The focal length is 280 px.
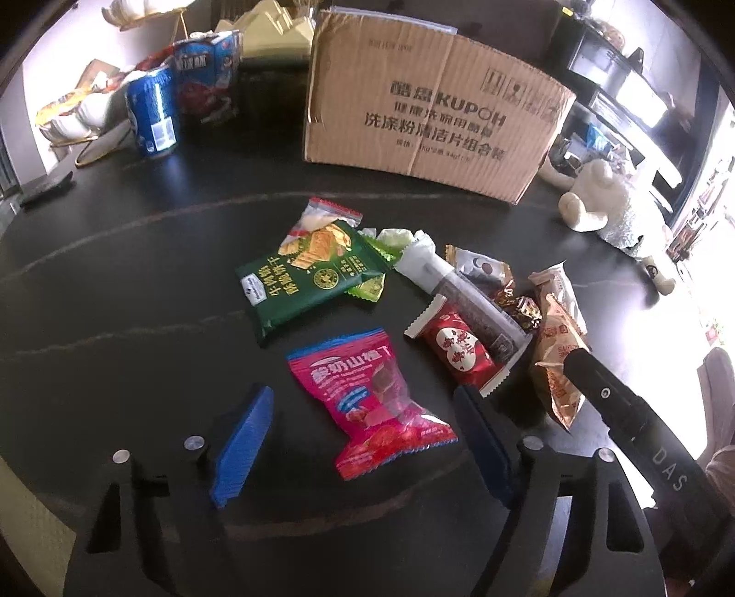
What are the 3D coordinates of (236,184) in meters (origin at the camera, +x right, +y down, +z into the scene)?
(-0.114, -0.115, 0.217)

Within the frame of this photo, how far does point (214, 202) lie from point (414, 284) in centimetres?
17.7

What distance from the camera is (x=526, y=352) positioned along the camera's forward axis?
0.176 meters

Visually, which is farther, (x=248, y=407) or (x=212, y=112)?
(x=212, y=112)

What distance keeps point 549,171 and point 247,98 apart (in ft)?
1.468

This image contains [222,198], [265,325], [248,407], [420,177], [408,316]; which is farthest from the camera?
[420,177]

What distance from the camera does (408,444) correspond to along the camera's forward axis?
0.112 m

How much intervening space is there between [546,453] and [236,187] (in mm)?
272

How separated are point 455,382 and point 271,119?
36.5 centimetres

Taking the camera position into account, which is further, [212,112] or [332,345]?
[212,112]

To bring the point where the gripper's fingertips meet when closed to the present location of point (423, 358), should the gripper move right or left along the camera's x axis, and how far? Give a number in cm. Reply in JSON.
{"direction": "right", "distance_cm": 3.5}

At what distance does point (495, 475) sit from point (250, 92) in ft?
1.377

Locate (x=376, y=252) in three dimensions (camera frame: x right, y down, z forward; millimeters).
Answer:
(8, -38, 178)

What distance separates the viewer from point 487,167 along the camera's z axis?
228 millimetres

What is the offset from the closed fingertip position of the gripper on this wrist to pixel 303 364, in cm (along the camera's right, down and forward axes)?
(-3.0, -0.9, 0.8)

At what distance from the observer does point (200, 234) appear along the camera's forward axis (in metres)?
0.183

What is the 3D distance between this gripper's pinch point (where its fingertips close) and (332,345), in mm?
29

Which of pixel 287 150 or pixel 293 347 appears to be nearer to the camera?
pixel 293 347

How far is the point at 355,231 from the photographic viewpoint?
0.187 meters

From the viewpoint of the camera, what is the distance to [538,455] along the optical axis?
63 mm

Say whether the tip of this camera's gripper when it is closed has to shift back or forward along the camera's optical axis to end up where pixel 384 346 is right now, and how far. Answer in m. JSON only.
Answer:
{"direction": "forward", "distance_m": 0.021}

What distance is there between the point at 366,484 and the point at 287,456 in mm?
42

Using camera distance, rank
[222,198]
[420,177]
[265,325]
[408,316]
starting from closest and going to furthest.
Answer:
[265,325]
[408,316]
[222,198]
[420,177]

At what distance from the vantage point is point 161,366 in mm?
131

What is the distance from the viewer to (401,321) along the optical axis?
173 mm

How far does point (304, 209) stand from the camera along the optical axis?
0.210m

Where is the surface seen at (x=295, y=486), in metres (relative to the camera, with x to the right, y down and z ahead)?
(-0.033, 0.085, 0.116)
